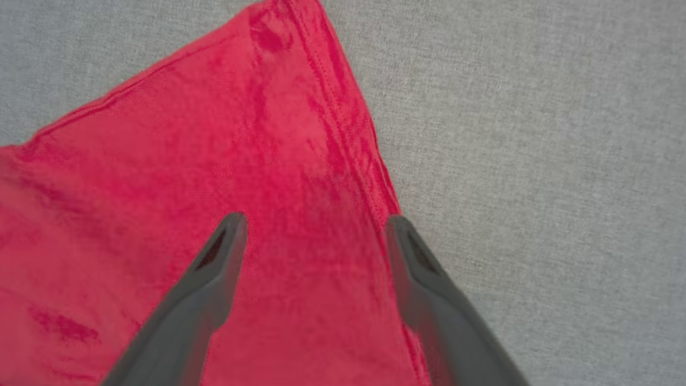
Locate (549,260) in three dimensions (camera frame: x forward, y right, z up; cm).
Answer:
(19.9, 10.9, -3.6)

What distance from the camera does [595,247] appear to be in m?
0.199

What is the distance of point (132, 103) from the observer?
0.197m

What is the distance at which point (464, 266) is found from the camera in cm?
19.9

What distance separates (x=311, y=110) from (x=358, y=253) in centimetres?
8.3

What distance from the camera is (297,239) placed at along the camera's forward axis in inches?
7.89

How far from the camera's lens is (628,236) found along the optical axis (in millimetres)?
199

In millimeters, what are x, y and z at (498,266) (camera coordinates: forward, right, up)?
(199, 83, -40)

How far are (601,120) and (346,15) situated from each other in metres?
0.147

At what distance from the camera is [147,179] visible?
20.2 centimetres

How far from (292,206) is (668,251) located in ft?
0.665

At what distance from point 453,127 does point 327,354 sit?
0.145 meters

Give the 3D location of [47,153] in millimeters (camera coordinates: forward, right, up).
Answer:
(198, -185, 25)

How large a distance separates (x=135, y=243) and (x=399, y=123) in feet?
0.566

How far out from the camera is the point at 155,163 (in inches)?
7.92

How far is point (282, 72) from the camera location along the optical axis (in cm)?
19.2

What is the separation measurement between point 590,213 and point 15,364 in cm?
36.2

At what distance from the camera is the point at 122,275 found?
7.94 inches
